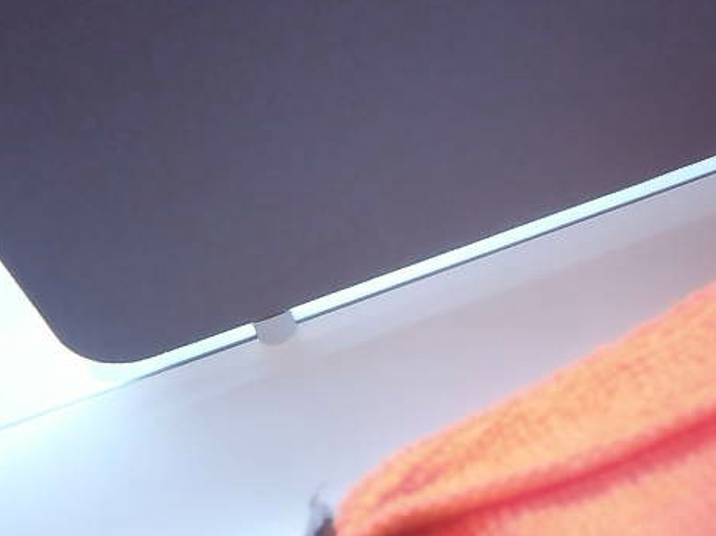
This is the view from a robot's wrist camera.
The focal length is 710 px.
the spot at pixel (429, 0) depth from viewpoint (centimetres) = 31.4
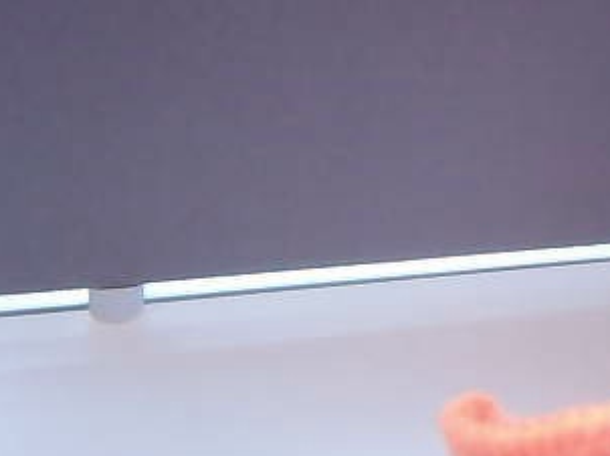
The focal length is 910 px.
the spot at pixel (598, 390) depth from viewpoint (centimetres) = 41.7
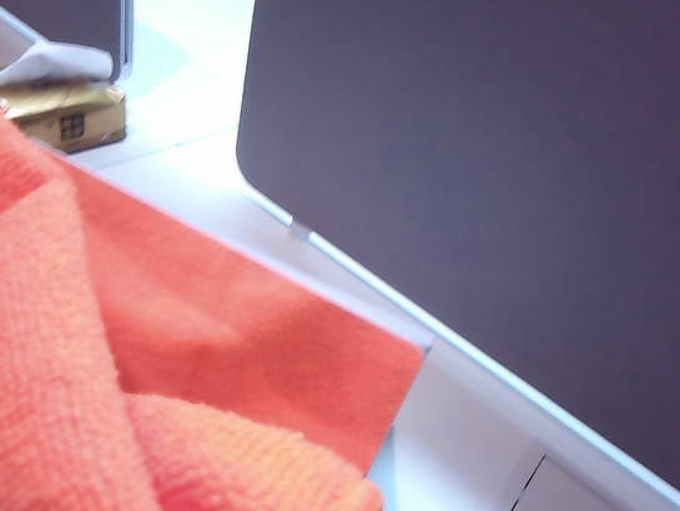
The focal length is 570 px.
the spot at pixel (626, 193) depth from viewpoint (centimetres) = 37.8
